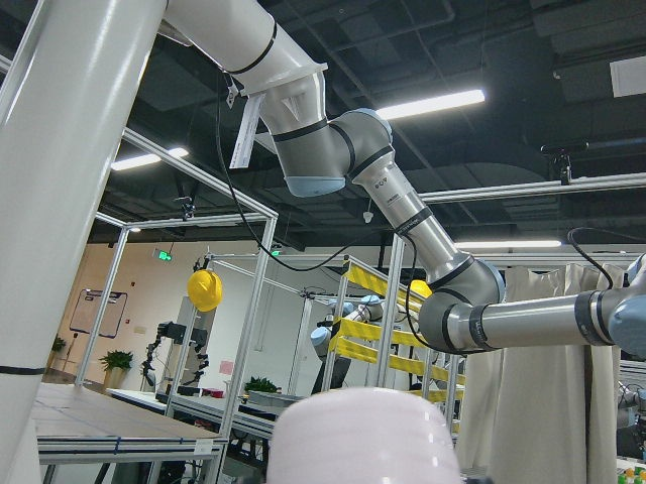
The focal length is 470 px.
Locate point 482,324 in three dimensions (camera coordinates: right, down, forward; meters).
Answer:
(0.262, 0.138, 0.770)

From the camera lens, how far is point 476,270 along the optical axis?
0.885m

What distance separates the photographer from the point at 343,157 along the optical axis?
90.1cm

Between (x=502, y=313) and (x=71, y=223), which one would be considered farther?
(x=502, y=313)

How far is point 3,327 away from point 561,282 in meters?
1.830

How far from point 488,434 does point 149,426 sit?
1428 mm

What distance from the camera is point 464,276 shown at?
88.1 cm

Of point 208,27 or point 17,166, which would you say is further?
point 208,27

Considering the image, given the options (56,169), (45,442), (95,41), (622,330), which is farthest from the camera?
(45,442)

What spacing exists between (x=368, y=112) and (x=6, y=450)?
0.799 m

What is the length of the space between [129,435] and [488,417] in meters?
1.493

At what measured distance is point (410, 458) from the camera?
140 mm

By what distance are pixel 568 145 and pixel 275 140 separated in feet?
2.917

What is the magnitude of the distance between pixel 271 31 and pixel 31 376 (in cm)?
61.1

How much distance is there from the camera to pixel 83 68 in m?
0.541

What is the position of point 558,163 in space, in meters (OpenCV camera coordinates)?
(0.681, -0.223, 1.355)

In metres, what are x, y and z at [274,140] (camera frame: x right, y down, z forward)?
(-0.098, -0.195, 0.909)

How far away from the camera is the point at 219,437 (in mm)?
1756

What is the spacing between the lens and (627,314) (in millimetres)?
602

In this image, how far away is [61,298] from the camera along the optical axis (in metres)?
0.512

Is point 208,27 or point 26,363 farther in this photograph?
point 208,27

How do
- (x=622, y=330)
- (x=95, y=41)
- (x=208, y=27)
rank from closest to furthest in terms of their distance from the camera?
(x=95, y=41) < (x=622, y=330) < (x=208, y=27)

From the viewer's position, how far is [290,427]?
0.154 meters
